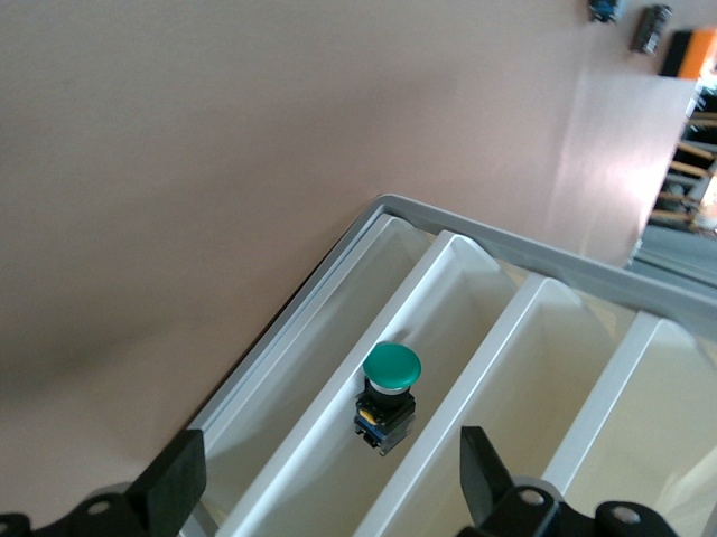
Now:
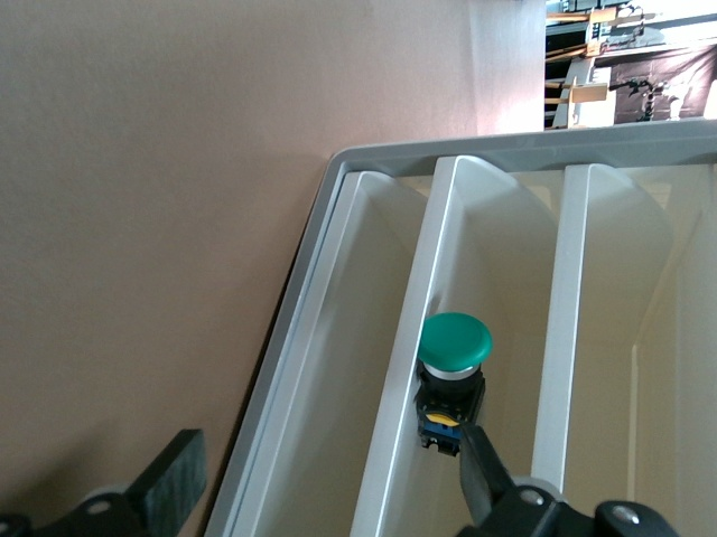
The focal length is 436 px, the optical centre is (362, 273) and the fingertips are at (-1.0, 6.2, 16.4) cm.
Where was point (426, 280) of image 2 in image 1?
[391, 314]
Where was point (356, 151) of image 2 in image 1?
[395, 199]
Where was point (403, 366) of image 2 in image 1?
[348, 368]
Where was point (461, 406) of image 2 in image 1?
[384, 413]
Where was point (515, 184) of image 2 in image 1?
[499, 268]
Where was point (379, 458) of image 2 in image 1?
[308, 421]
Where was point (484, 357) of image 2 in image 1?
[409, 385]
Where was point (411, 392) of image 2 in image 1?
[350, 388]
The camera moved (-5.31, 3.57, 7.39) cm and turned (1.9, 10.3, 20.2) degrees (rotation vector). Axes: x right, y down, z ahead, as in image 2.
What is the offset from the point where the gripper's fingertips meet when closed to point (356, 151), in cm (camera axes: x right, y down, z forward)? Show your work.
Match in image 1: (395, 199)
Lens distortion: small
Without the rotation = (395, 199) rotated by (-1.9, -10.3, -20.2) degrees = (293, 220)
Parallax in y = 220 − 151 = 69 px
Pixels from centre = 220 − 273 = -53 px
Depth = (focal length × move down − pixels from centre × move ahead) / parallax = (436 × 3.57 − (-53) × 7.39) / 69 = (1556.52 − (-391.67)) / 69 = 1948.19 / 69 = 28.2 cm
Right of the camera = (x − centre x) × depth / focal length = (356 − 362) × 28.2 / 436 = -0.4 cm
Down from the camera = (y − centre y) × depth / focal length = (151 − 273) × 28.2 / 436 = -7.9 cm
From the fingertips = (right, down, depth) − fingertips = (-0.4, -7.9, 28.2) − (-1.0, 6.2, 16.4) = (0.6, -14.1, 11.8) cm
Between the fingers? no
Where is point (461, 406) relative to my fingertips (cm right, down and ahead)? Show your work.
Match in image 1: (384, 413)
Lens distortion: small
Without the rotation = (384, 413) rotated by (-1.9, -10.3, -20.2) degrees = (357, 426)
Parallax in x = 357 − 461 = -104 px
Pixels from centre = 357 − 362 = -5 px
Depth = (focal length × move right − pixels from centre × move ahead) / parallax = (436 × (-5.31) − (-5) × 7.39) / (-104) = (-2315.16 − (-36.95)) / (-104) = -2278.21 / (-104) = 21.9 cm
Right of the camera = (x − centre x) × depth / focal length = (461 − 362) × 21.9 / 436 = 5.0 cm
Down from the camera = (y − centre y) × depth / focal length = (406 − 273) × 21.9 / 436 = 6.7 cm
From the fingertips = (right, down, depth) − fingertips = (5.0, 6.7, 21.9) − (-1.0, 6.2, 16.4) = (6.0, 0.5, 5.5) cm
Between the fingers? no
